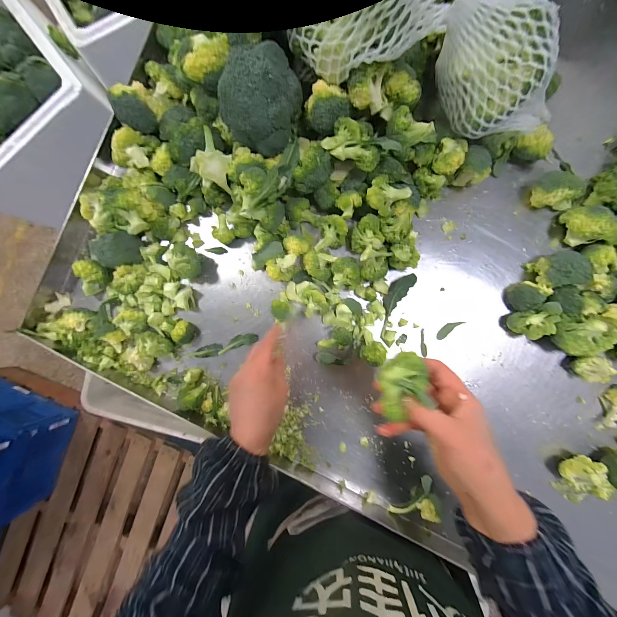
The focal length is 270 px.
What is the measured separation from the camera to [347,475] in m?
0.425

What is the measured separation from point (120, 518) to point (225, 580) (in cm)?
135.4

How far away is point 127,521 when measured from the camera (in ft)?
3.905

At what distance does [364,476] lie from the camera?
42.4cm

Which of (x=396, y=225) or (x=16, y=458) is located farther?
(x=16, y=458)

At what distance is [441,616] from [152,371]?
477 mm

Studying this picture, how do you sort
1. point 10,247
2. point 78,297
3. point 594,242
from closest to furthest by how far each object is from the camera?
1. point 594,242
2. point 78,297
3. point 10,247

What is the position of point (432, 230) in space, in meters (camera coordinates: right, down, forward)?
(0.198, -0.124, 0.428)

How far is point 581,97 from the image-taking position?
412 millimetres

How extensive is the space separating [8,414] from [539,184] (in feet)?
5.872

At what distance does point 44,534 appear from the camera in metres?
1.223

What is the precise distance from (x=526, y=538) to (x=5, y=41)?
4.708ft

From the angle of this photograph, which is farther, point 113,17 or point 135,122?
point 113,17

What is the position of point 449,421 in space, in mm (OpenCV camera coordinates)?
(120, 97, 229)

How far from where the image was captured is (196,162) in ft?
1.264

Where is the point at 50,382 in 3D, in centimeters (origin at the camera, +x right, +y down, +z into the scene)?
(-130.9, 37.8, 136.2)

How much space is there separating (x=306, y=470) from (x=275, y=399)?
7.47 inches

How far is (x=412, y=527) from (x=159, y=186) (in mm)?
661

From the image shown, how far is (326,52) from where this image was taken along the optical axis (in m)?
0.306

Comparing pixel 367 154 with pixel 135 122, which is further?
pixel 135 122

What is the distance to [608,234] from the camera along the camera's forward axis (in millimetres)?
368

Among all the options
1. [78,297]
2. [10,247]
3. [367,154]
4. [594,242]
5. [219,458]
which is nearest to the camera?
[219,458]

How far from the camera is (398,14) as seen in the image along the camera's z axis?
26.2 cm
